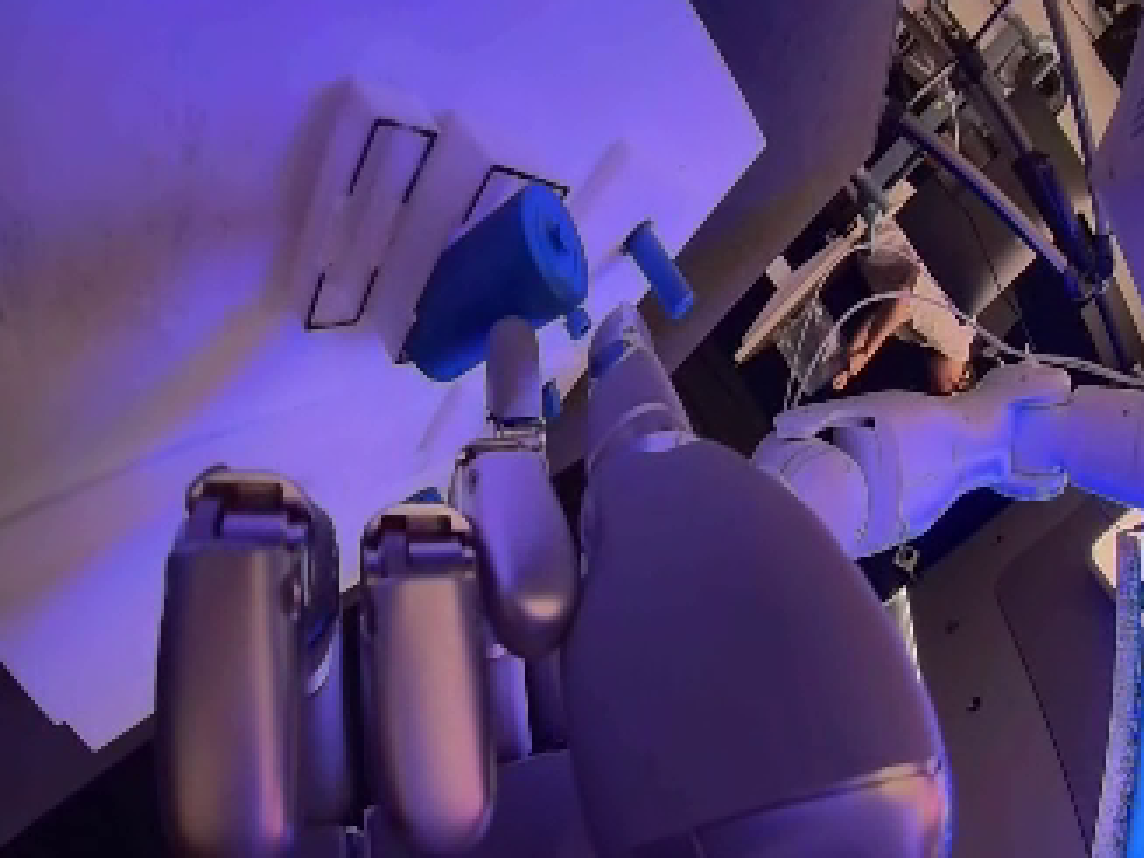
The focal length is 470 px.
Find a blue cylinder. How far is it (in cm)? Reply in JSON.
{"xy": [526, 260], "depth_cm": 11.6}
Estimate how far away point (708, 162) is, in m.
0.245
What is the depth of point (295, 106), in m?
0.076
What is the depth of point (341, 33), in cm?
7.1
